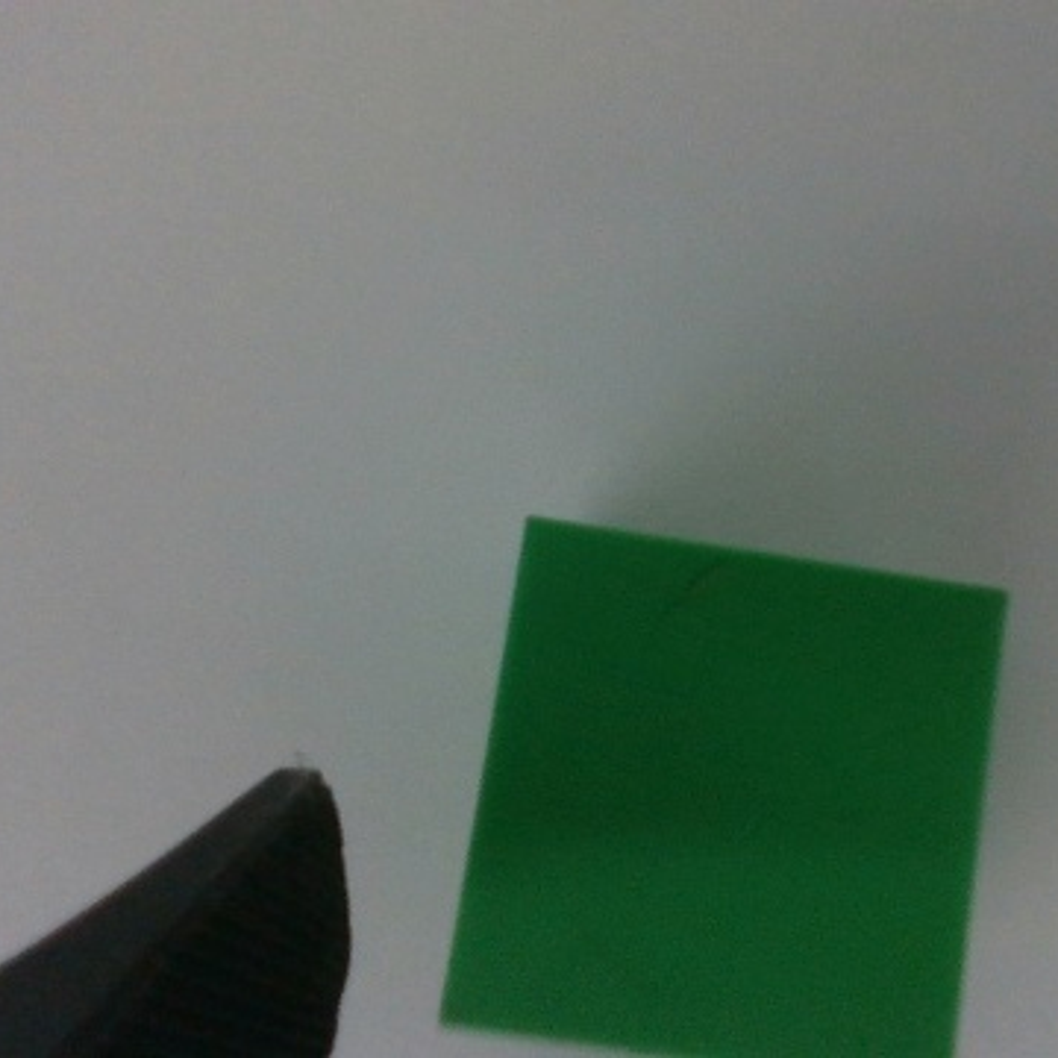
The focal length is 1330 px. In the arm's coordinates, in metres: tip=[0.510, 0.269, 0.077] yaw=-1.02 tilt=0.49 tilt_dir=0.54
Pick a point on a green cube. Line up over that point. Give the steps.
Green cube: pixel (721, 868)
Going straight down, the gripper lands at: (738, 860)
Offset right in the image: about -0.002 m
Offset up in the image: about -0.001 m
Image right, in the arm's axes = (cos(yaw), sin(yaw)) = (cos(-1.02), sin(-1.02)) = (0.523, -0.852)
Image up, in the arm's axes = (-sin(yaw), cos(yaw)) = (0.852, 0.523)
Move = offset right * image right + offset up * image up = -0.002 * (0.523, -0.852) + (-0.001) * (0.852, 0.523) = (-0.002, 0.001) m
Goal = tip + move = (0.510, 0.269) + (-0.002, 0.001) = (0.508, 0.270) m
Distance to move = sqrt((-0.002)^2 + 0.001^2) = 0.002 m
Lined up before moving (within 0.02 m)? 0.002 < 0.02, so yes
